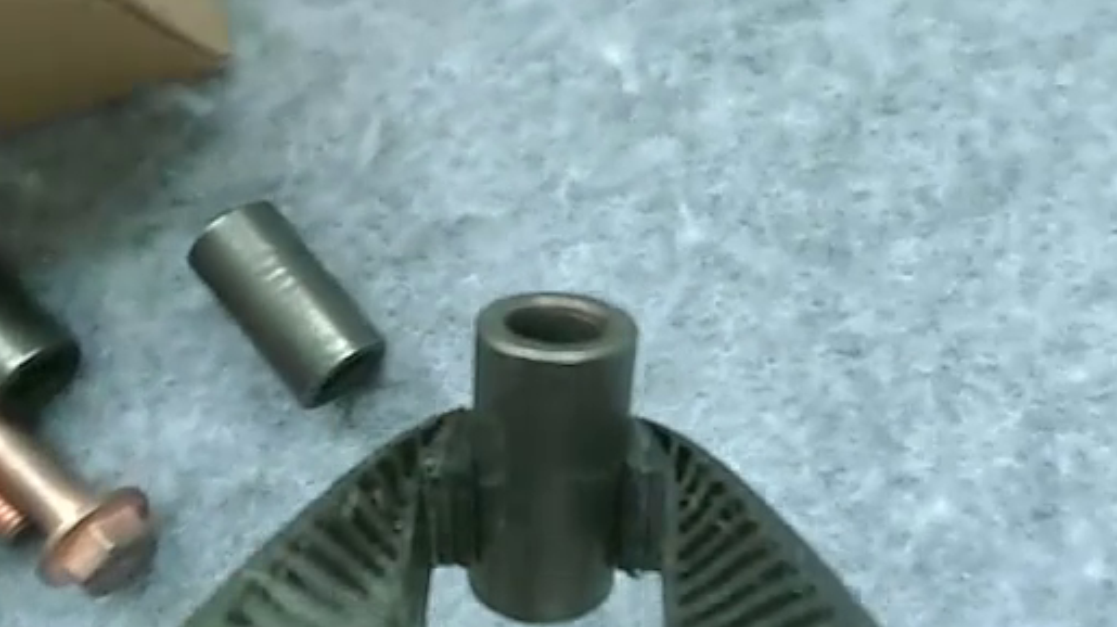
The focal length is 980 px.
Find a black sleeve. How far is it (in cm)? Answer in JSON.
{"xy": [551, 367], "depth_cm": 10.3}
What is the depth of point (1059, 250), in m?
0.162
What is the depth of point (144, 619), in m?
0.178
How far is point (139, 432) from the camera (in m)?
0.181
